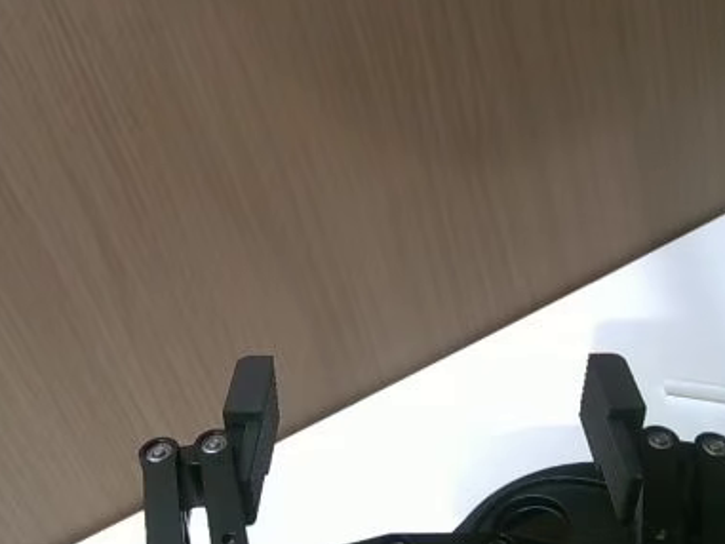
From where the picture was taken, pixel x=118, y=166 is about 14 in away.
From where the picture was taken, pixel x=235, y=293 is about 15 in away.
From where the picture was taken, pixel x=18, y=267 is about 14 in away.
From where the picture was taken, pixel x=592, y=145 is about 17 in away.
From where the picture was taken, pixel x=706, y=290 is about 17 in away.
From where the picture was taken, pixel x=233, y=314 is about 15 in away.
